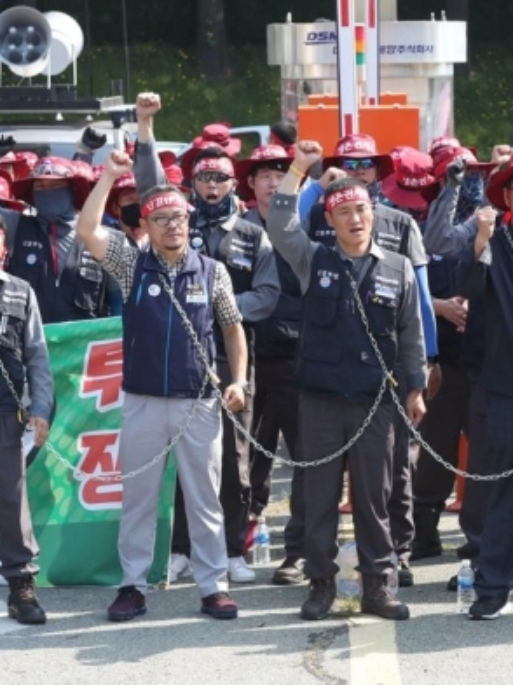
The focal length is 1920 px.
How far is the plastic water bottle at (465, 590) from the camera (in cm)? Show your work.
Edge pixels: (464, 559), (467, 613)
Real size: about 25.4 cm
Size in pixels = sqrt((467 - 464)^2 + (613 - 559)^2) = 54 px
Depth = focal length * real size / size in pixels = 1920 * 25.4 / 54 = 903.1 cm
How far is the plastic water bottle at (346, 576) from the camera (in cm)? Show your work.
Edge pixels: (349, 540), (348, 611)
Real size: about 33.2 cm
Size in pixels = sqrt((349 - 348)^2 + (611 - 540)^2) = 71 px
Depth = focal length * real size / size in pixels = 1920 * 33.2 / 71 = 897.8 cm
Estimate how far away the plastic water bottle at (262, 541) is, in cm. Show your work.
Edge pixels: (262, 517), (260, 565)
Real size: about 25.2 cm
Size in pixels = sqrt((262 - 260)^2 + (565 - 517)^2) = 48 px
Depth = focal length * real size / size in pixels = 1920 * 25.2 / 48 = 1008.0 cm
